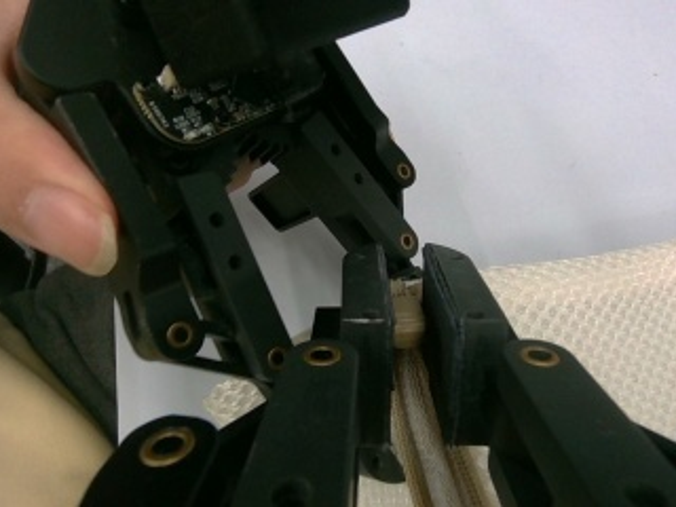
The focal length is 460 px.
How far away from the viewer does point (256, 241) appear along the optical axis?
196mm

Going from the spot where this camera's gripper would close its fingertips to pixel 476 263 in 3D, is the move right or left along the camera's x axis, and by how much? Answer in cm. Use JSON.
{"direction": "right", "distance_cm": 3.9}

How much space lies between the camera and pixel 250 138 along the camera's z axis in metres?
0.127

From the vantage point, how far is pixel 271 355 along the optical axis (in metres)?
0.109

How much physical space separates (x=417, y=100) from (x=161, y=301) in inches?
6.06

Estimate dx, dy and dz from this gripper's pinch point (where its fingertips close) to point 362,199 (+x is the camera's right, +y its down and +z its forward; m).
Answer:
(-0.007, -0.025, 0.027)

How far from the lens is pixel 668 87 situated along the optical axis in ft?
0.645

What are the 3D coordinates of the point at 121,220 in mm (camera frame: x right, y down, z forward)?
(-46, -7, 99)

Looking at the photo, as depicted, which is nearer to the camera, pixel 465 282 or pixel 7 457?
pixel 465 282

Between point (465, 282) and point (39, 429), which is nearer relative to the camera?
point (465, 282)

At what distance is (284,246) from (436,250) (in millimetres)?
106

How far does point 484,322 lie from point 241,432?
0.039m

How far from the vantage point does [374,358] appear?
74 millimetres

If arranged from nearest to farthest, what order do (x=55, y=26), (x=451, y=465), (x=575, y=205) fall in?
(x=451, y=465) → (x=55, y=26) → (x=575, y=205)

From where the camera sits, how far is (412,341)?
9.0 centimetres

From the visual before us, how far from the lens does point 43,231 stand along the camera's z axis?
95 mm

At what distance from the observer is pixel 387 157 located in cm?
14.9

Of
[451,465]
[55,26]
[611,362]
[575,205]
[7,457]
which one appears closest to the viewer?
[451,465]

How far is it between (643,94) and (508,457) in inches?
7.83

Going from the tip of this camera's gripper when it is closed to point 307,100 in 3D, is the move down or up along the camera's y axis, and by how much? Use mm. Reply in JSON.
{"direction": "up", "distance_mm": 53}

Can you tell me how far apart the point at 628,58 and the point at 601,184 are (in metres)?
0.074

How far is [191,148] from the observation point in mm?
111

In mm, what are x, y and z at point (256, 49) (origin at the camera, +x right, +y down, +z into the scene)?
(-18, -45, 102)

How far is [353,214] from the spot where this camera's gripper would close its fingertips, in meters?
0.039

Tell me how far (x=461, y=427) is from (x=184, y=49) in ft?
0.321

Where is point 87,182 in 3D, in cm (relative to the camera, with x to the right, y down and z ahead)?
(-5.2, -1.5, 9.8)

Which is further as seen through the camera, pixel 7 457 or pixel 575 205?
pixel 7 457
